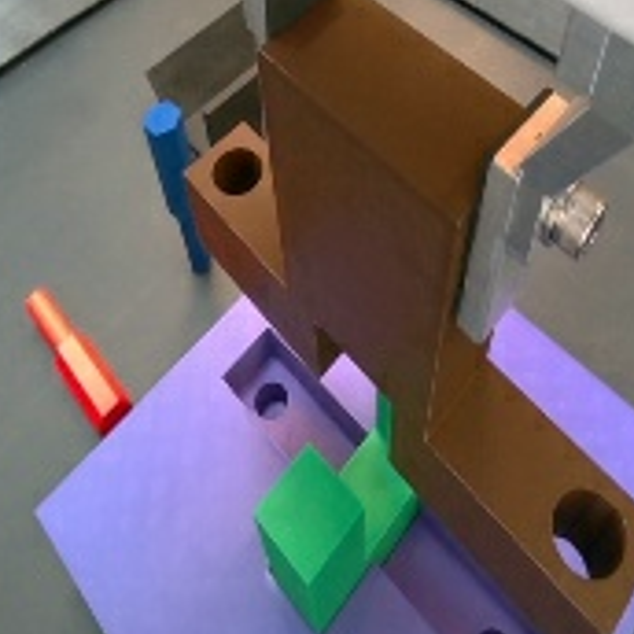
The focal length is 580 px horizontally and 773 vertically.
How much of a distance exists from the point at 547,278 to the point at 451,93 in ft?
0.935

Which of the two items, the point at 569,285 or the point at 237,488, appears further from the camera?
the point at 569,285

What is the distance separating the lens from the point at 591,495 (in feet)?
0.554

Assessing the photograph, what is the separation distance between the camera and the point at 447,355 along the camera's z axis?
6.09 inches

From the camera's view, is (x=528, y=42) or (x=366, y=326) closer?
(x=366, y=326)

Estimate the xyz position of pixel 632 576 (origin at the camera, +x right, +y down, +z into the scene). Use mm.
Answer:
(88, 54, 155)

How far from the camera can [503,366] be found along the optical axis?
0.299m

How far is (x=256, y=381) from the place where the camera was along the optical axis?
330mm

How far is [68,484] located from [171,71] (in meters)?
0.280

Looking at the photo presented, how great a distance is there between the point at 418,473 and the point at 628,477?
0.445 feet

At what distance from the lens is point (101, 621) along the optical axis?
25.7 cm

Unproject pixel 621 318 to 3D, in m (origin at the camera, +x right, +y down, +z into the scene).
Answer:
(0.201, 0.001, 0.369)

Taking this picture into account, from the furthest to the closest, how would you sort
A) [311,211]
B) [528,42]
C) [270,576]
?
[528,42] > [270,576] > [311,211]

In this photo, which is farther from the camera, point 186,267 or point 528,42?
point 528,42

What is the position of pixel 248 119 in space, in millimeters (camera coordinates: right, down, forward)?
(-52, -114, 449)

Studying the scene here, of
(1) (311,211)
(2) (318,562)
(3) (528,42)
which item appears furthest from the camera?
(3) (528,42)

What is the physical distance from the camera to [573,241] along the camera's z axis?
10.8cm

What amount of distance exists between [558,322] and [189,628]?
0.867ft

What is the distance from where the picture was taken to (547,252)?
39.9cm

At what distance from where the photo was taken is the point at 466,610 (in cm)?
26.6

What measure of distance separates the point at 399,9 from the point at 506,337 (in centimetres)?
32.8

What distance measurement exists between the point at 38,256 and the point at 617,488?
40.4cm

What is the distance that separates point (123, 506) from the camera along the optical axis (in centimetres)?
28.0
